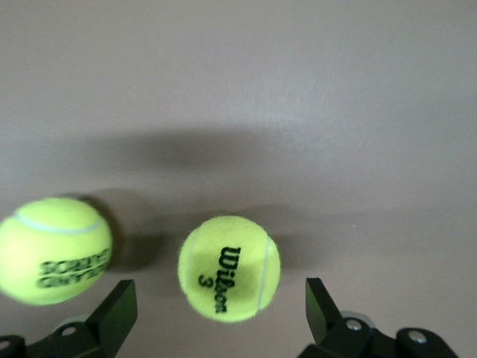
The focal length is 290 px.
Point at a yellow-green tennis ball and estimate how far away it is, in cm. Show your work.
Location: (55, 240)
Edges: (55, 198), (55, 303)
Size in pixels = 303 - 198 = 105 px
Actual size: about 6.9 cm
Depth = focal length * actual size / size in pixels = 290 * 6.9 / 105 = 19.1 cm
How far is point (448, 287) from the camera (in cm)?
23.4
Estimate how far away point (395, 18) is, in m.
0.205
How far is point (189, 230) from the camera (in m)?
0.227
